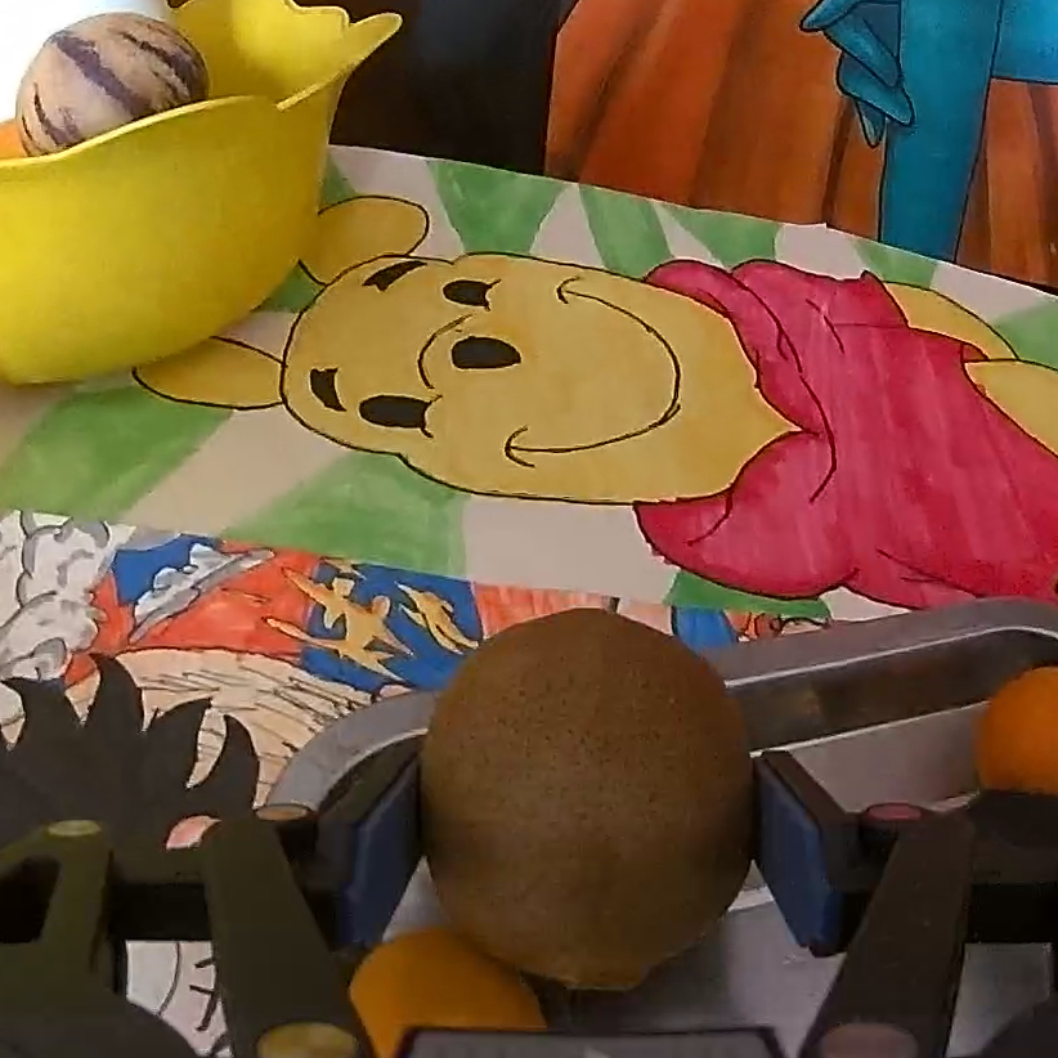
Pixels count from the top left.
Kindly provide the distance between the brown fruit at (582,752) and the scalloped yellow plastic bowl at (111,252). (Unit: cm) Format: JSON
=> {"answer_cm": 20.0}
What width must the gripper clear to close on the brown fruit at (582,752) in cm? Format: JSON
=> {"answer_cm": 4.9}
quick check: the brown fruit at (582,752) or the scalloped yellow plastic bowl closer to cam? Format: JSON
=> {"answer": "brown fruit"}
